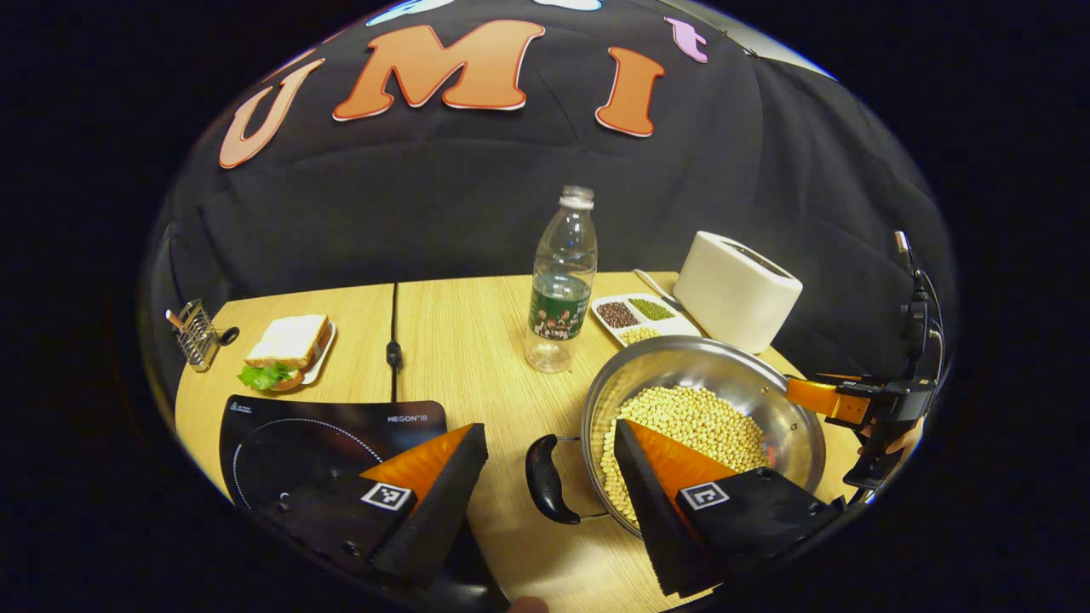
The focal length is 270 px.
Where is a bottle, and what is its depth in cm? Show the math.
Position in the image: (565, 260)
Endpoints: (533, 274), (591, 284)
Apparent size = sqrt((591 - 533)^2 + (284 - 274)^2) = 59 px
Actual size ≈ 5.2 cm
Depth = focal length * actual size / apparent size = 270 * 5.2 / 59 = 23.8 cm
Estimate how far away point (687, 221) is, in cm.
65.2
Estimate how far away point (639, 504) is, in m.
0.080
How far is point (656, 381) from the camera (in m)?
0.277
